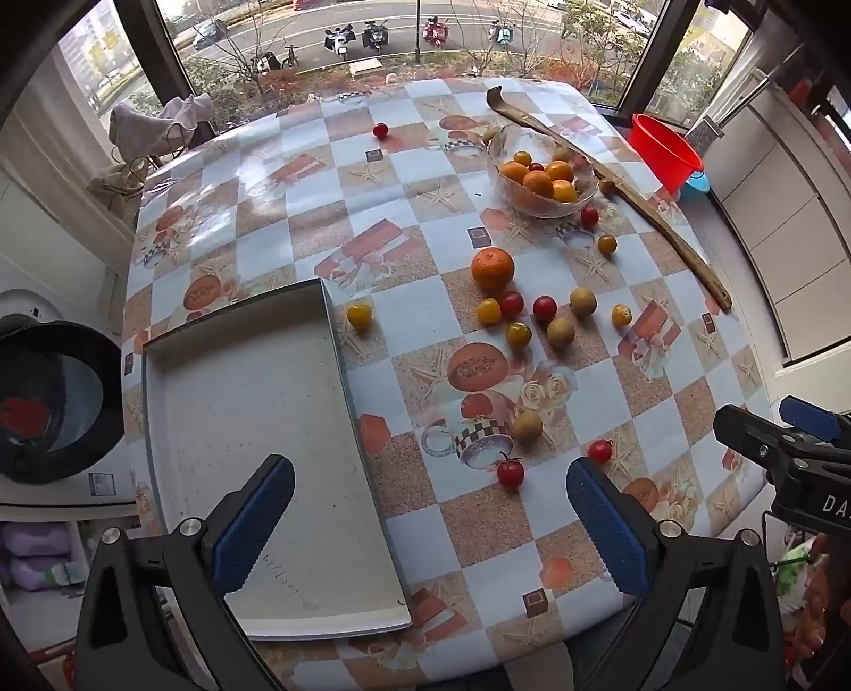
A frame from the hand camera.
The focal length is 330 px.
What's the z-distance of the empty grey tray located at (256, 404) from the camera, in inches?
10.1 in.
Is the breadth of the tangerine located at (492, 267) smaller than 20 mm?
Nope.
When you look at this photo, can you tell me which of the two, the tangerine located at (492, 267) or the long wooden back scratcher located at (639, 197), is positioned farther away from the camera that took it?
The long wooden back scratcher.
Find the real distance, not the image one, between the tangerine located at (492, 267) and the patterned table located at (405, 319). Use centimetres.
8.8 cm.
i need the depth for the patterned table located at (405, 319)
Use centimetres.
28.5 cm.
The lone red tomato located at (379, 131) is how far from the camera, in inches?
13.5 in.
